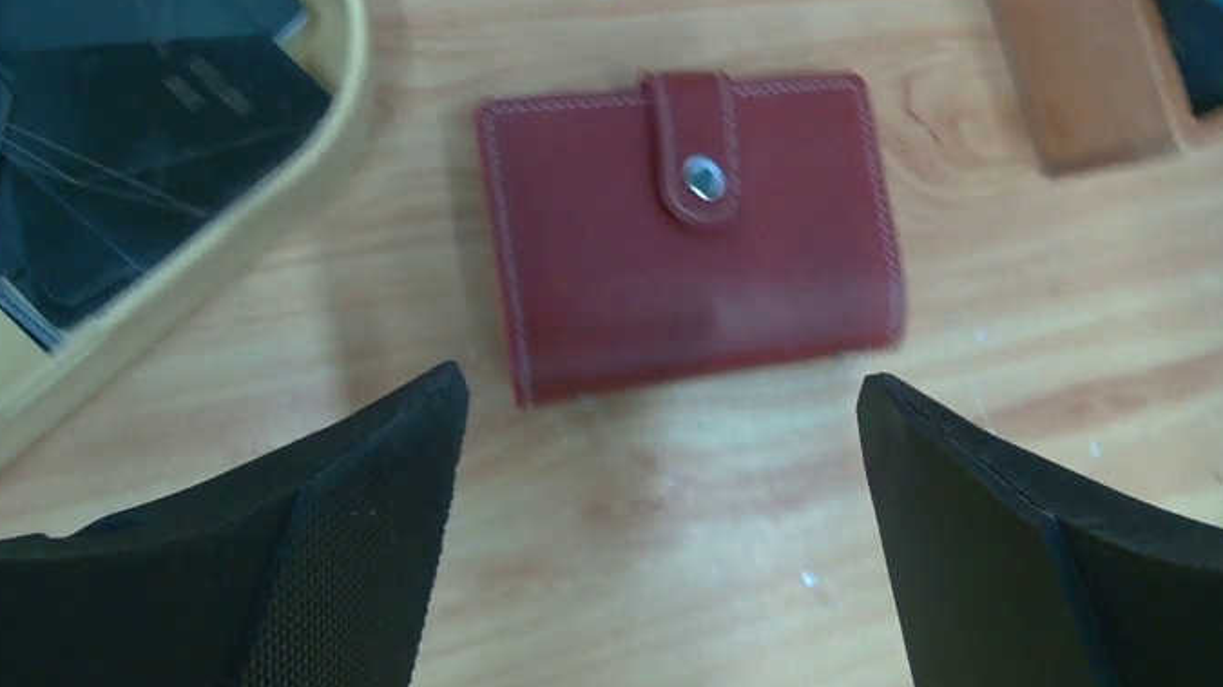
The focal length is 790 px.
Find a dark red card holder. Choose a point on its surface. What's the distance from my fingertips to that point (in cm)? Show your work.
Where the fingertips would meet: at (664, 388), depth ≈ 14.9 cm
Dark red card holder: at (700, 247), depth ≈ 19.3 cm
Forward = object depth - fingertip depth = 19.3 - 14.9 = 4.4 cm
Right of the fingertips ≈ 0.9 cm
Down from the fingertips ≈ -2.9 cm
Distance = √(forward² + right² + down²) = √(4.4² + 0.9² + (-2.9)²) = 5.3 cm
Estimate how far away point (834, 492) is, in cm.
22.5
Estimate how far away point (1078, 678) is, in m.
0.074
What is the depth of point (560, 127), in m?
0.185
